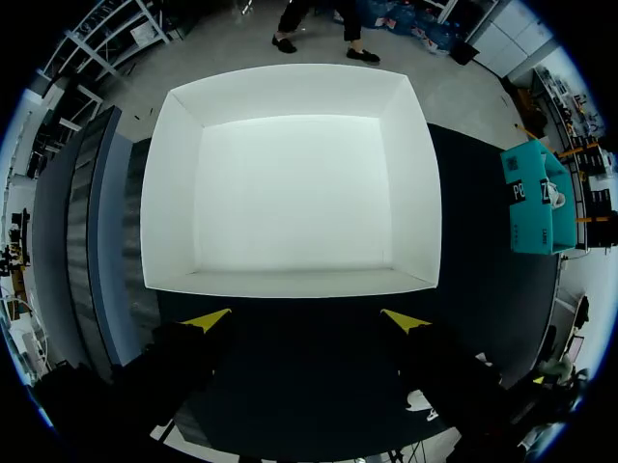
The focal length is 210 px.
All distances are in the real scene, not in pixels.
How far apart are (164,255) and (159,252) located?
0.51 inches

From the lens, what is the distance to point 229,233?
34.6 centimetres

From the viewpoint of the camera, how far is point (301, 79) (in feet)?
0.814

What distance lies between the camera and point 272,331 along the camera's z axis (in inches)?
13.73

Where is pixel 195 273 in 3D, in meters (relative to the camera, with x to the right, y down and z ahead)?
(-0.205, 0.067, 0.331)

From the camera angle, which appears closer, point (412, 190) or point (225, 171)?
point (412, 190)

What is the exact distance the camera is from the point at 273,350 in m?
0.348

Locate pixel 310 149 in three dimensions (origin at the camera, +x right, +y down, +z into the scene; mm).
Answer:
(6, -158, 347)

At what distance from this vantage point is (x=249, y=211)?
0.347 m

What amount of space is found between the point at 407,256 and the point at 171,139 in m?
0.426

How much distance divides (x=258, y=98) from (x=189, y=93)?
12.3 centimetres

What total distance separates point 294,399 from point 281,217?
397mm

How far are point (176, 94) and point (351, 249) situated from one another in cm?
41.2

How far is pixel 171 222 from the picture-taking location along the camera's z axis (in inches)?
10.89

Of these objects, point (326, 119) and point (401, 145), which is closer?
point (401, 145)

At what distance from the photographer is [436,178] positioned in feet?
0.680

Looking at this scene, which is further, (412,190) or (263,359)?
(263,359)

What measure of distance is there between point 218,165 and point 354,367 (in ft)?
1.593

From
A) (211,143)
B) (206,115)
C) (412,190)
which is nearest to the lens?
(412,190)

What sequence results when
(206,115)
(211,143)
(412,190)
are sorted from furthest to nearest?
(211,143) > (206,115) > (412,190)

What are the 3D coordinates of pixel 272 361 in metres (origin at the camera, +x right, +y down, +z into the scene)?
(-0.068, 0.248, 0.348)

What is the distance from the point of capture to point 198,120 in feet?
1.040

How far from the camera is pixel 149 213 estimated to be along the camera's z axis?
220mm
